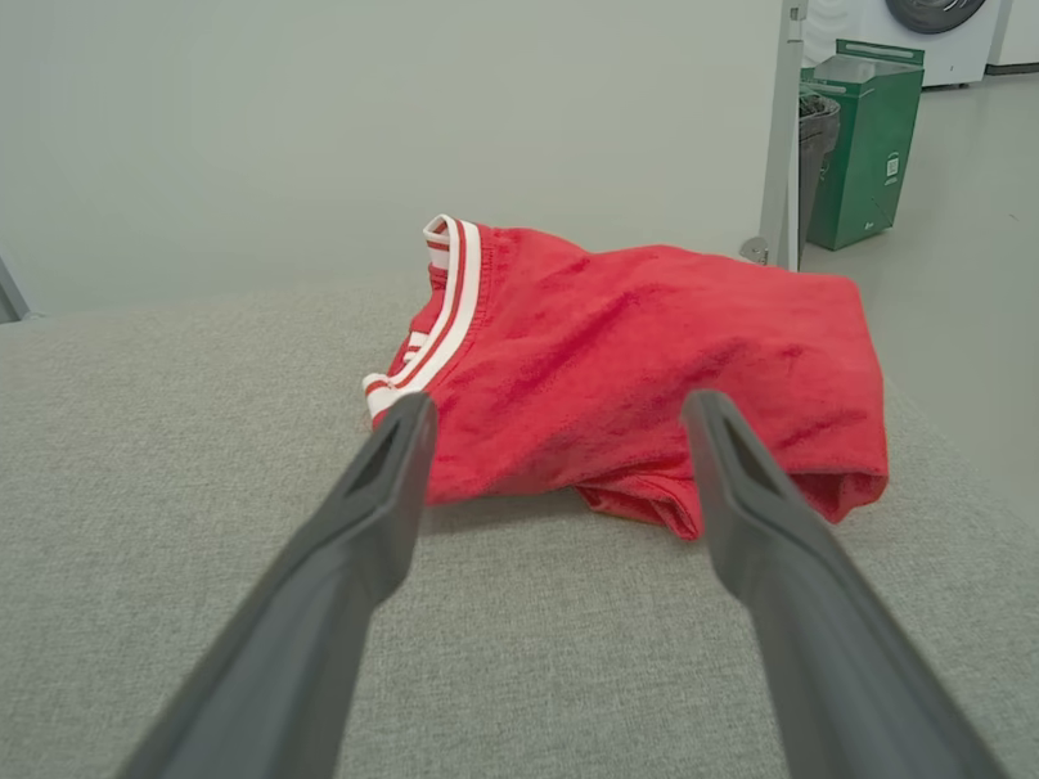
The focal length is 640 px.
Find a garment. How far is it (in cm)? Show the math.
Position in the image: (569, 338)
Opposite edges: (397, 354), (882, 420)
Span in pixels = sqrt((882 - 397)^2 + (420 - 354)^2) = 489 px
True span ≈ 18.9 cm
Depth = focal length * true span / span in pixels = 640 * 18.9 / 489 = 24.7 cm
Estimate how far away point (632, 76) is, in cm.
63.6
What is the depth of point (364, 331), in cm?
36.8
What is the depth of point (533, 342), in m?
0.244
